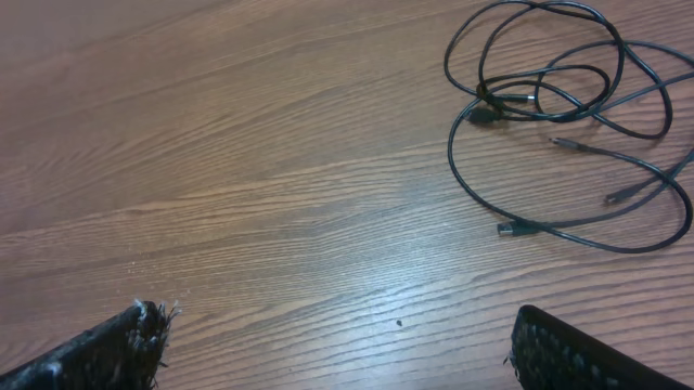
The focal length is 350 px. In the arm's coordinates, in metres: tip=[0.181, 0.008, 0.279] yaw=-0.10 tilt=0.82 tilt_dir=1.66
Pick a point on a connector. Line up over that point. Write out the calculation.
Connector: at (514, 229)
Spot straight below the gripper: (403, 329)
Gap right in the picture ≈ 0.122 m
Gap up in the picture ≈ 0.099 m
Picture right, in the arm's axes = (cos(yaw), sin(yaw)) = (cos(-0.10), sin(-0.10)) = (0.995, -0.100)
Picture up, in the arm's axes = (-sin(yaw), cos(yaw)) = (0.100, 0.995)
Move = gap right × picture right + gap up × picture up = 0.122 × (0.995, -0.100) + 0.099 × (0.100, 0.995) = (0.131, 0.086) m
Goal = tip + move = (0.181, 0.008) + (0.131, 0.086) = (0.312, 0.094) m
Distance to move = √(0.131² + 0.086²) = 0.157 m
Lined up to begin with (within 0.02 m)? 0.157 ≥ 0.02, so no
